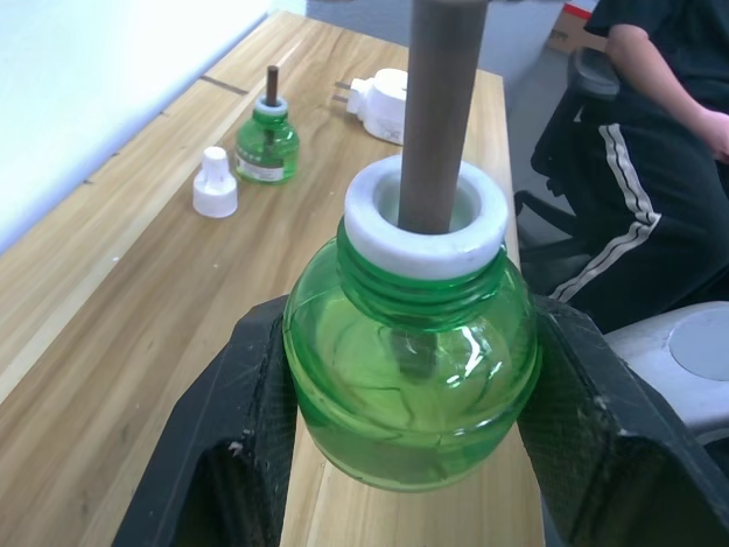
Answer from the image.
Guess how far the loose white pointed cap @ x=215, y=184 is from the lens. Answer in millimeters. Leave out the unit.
258
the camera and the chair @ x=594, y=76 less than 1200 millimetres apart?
Yes
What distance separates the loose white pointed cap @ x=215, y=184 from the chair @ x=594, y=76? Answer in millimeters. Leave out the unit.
812
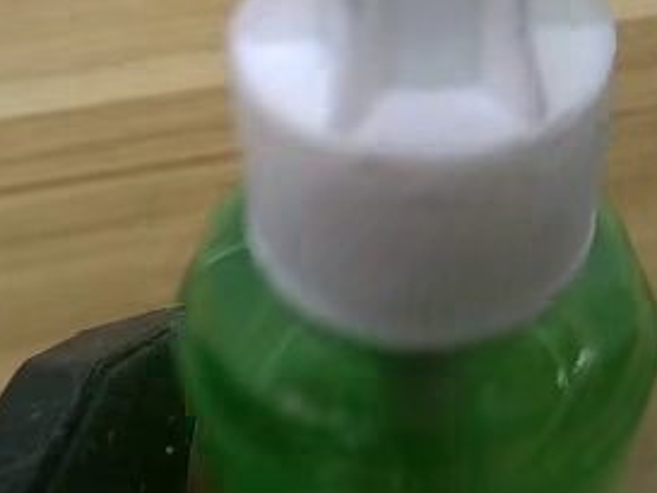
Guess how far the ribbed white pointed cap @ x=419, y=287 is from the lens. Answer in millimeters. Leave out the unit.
67
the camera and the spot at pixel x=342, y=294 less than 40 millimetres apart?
No
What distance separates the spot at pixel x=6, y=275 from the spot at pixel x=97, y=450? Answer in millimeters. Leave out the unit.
52
